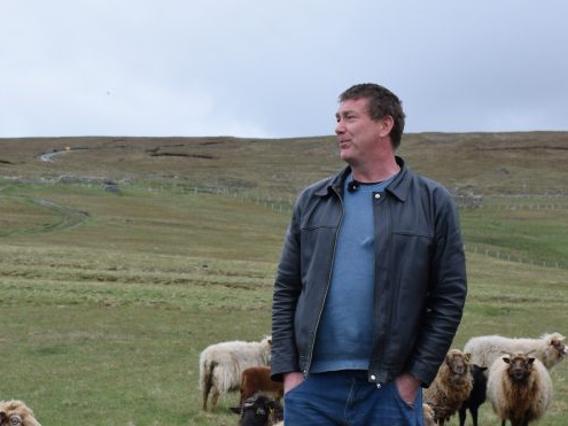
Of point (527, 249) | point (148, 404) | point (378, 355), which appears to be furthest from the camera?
point (527, 249)

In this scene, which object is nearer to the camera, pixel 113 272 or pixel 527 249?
pixel 113 272

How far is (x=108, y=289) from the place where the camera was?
34723mm

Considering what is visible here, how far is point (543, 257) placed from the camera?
206 ft

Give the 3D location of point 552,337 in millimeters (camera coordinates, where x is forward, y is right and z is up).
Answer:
(19698, 5949, -2770)

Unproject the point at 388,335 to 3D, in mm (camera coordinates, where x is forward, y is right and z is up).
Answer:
(5531, 656, -777)

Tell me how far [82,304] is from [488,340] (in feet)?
51.3

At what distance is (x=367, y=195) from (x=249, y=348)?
42.6 ft

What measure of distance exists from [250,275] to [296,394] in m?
37.0

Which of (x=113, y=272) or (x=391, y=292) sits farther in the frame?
(x=113, y=272)

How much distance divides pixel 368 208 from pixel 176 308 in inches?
1036

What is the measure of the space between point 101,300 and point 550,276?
28627 millimetres

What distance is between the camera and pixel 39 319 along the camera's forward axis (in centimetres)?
2777

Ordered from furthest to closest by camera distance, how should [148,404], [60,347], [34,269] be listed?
[34,269], [60,347], [148,404]

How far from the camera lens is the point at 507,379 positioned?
48.5ft

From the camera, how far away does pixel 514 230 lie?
74950 millimetres

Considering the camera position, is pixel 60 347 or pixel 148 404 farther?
pixel 60 347

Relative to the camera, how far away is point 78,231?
6337cm

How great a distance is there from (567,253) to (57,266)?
38689mm

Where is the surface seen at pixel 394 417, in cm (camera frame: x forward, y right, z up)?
(566, 71, -133)

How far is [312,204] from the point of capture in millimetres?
6032

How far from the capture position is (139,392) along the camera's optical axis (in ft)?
60.2

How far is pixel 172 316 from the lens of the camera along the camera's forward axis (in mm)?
29760
